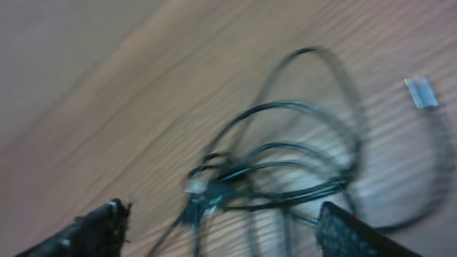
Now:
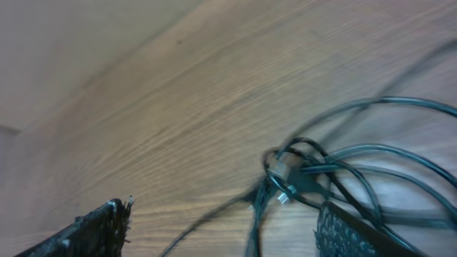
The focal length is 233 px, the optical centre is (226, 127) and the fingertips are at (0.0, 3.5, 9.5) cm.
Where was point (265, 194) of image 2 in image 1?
[197, 213]
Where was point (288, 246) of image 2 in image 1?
[228, 253]
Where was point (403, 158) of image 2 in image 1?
[293, 149]
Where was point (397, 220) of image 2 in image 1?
[298, 200]
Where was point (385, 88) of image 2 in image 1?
[256, 98]
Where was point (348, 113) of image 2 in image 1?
[240, 124]
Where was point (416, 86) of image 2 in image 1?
[284, 91]
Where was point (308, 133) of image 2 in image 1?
[219, 147]
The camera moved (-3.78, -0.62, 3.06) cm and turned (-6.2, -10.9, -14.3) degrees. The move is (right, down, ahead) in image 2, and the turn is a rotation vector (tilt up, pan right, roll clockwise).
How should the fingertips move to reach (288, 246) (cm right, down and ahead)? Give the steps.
Same point in image 1: (228, 253)
Lens distortion: small
Corrected for the turn = (228, 253) rotated by (6.2, 10.9, 14.3) degrees = (244, 225)
Shift in x = 244 − 288 = -44 px
Pixels from centre = 244 − 226 = 18 px
Depth = (focal length × move right − pixels from centre × move ahead) / shift = (233 × (-3.78) − 18 × 3.06) / (-44) = (-880.74 − 55.08) / (-44) = -935.82 / (-44) = 21.3 cm
Right of the camera = (x − centre x) × depth / focal length = (288 − 226) × 21.3 / 233 = 5.7 cm
Down from the camera = (y − centre y) × depth / focal length = (246 − 127) × 21.3 / 233 = 10.9 cm
From the fingertips = (right, down, depth) − fingertips = (5.7, 10.9, 21.3) − (0.0, 3.5, 9.5) = (5.7, 7.4, 11.8) cm
Between the fingers? no
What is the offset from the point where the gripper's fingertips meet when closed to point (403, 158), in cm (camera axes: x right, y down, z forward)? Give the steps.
Same point in image 1: (293, 149)
Lens distortion: small
Corrected for the turn = (293, 149) rotated by (6.2, 10.9, 14.3) degrees = (338, 147)
Shift in x = 338 − 403 = -65 px
Pixels from centre = 338 − 226 = 112 px
Depth = (focal length × move right − pixels from centre × move ahead) / shift = (233 × (-3.78) − 112 × 3.06) / (-65) = (-880.74 − 342.72) / (-65) = -1223.46 / (-65) = 18.8 cm
Right of the camera ≈ 14.4 cm
Down from the camera ≈ 2.6 cm
From the fingertips = (right, down, depth) − fingertips = (14.4, 2.6, 18.8) − (0.0, 3.5, 9.5) = (14.4, -0.9, 9.3) cm
Between the fingers? no
